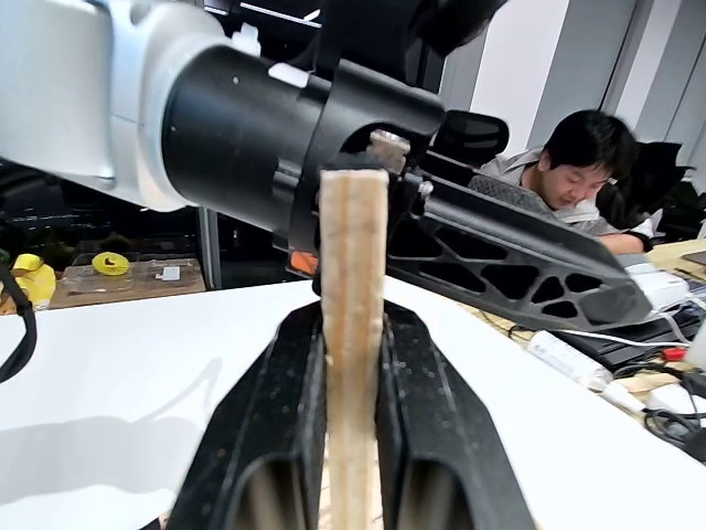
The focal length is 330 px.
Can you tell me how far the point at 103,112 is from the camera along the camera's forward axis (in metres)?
0.105

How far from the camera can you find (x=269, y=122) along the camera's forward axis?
0.318 ft

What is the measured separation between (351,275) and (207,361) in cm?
37.9

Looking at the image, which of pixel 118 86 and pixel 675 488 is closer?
pixel 118 86

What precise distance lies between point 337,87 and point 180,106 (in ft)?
0.160

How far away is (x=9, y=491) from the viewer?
23.9 cm

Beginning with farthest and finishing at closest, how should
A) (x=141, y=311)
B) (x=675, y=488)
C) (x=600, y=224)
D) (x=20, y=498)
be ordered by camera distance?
(x=600, y=224) > (x=141, y=311) > (x=675, y=488) > (x=20, y=498)

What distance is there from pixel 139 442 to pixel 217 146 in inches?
11.85

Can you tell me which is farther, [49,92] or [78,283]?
[78,283]

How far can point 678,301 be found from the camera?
1.806ft

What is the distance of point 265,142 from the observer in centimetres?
9.7

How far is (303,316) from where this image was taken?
0.269ft

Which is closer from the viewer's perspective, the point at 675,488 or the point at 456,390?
the point at 456,390

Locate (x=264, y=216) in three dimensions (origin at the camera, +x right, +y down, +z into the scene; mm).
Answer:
(-28, -22, 107)

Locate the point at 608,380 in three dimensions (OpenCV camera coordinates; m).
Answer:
(0.324, 0.122, 0.425)

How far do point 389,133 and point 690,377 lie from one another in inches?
21.89

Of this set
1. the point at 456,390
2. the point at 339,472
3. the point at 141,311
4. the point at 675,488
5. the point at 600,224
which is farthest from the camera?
the point at 600,224

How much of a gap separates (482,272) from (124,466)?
1.052ft

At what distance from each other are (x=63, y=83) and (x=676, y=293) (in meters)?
0.754

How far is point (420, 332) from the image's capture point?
3.02 inches

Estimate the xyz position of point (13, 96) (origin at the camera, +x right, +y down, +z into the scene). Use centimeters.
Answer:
(-10.7, -5.9, 10.3)

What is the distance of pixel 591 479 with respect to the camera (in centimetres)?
31.1

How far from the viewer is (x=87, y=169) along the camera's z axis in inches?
4.27
